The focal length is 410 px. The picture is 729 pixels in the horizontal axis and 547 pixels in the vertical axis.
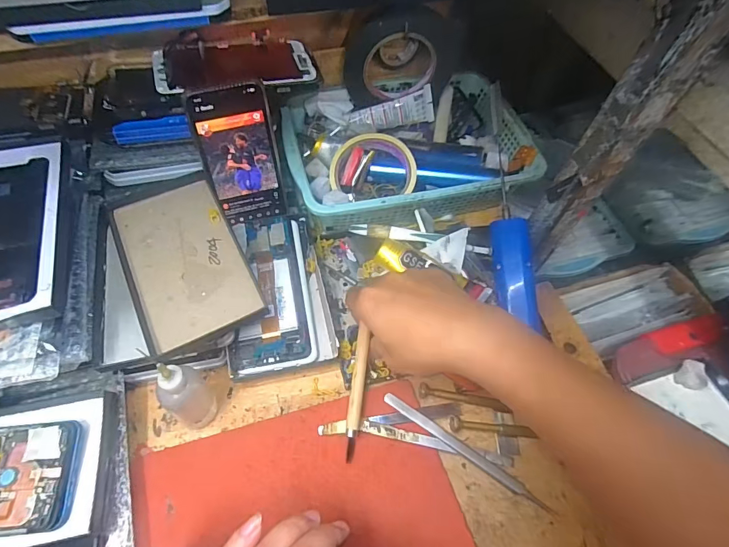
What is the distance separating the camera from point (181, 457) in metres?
0.340

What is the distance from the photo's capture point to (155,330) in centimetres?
32.6

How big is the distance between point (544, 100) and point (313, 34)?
448 millimetres

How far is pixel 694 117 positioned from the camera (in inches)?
11.61

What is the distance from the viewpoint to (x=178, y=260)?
359mm

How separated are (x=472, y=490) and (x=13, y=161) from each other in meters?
0.478

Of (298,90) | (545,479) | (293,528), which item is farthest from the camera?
(298,90)

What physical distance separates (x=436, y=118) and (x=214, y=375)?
0.397 m

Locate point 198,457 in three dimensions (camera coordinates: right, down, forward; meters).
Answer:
(-0.144, 0.159, 0.342)

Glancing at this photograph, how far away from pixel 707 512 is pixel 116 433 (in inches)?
15.49

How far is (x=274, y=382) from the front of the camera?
38.4cm

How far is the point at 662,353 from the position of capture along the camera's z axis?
0.458 m

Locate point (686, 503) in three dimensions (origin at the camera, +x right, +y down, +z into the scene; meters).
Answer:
(0.173, 0.125, 0.240)

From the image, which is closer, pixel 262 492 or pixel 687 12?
pixel 687 12

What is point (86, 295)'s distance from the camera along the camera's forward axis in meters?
0.323

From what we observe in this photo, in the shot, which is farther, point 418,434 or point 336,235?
point 336,235

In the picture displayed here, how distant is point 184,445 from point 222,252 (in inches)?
6.82

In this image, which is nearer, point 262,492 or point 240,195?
point 262,492

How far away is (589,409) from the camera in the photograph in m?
0.267

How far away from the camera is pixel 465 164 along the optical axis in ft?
1.673

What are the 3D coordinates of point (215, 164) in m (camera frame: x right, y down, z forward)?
(-0.152, -0.110, 0.399)

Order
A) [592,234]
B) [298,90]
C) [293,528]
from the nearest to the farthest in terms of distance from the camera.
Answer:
[293,528], [298,90], [592,234]

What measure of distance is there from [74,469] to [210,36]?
408 millimetres
